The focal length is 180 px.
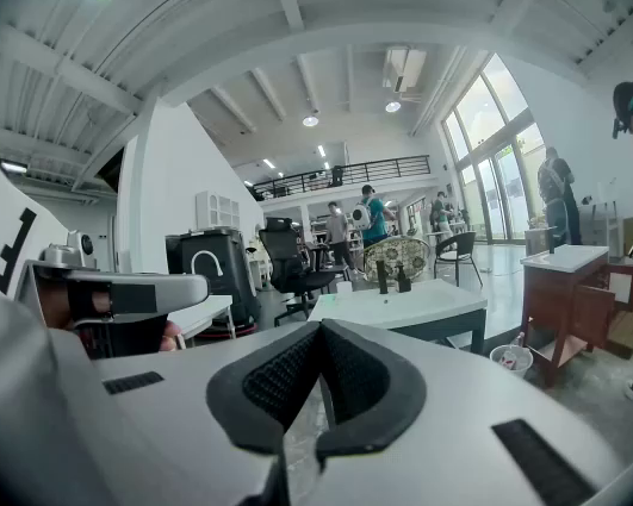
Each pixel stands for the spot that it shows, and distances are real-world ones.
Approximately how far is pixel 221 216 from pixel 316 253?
2113 millimetres

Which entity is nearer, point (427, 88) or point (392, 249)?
point (392, 249)

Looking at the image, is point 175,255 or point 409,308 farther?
point 175,255

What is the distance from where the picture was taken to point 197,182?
106.01 inches

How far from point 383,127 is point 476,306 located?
6820mm

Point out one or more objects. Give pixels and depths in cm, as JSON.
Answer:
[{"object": "counter", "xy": [404, 305], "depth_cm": 70.5}]

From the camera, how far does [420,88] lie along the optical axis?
3.590 meters

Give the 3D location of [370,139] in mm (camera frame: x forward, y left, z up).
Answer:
(5436, -1884, 3944)

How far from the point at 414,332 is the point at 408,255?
55.2cm

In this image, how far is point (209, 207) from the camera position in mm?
2710

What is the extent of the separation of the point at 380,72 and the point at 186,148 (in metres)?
5.259

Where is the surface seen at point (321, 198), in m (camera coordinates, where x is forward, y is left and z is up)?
(6.058, -0.159, 1.898)

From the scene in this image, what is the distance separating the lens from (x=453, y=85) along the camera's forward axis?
2758 millimetres

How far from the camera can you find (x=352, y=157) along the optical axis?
569.3 centimetres

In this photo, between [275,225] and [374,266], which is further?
[275,225]

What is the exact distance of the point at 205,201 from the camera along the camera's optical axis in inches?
106.01

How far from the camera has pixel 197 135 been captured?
2.595m

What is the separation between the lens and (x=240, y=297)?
5.352 ft
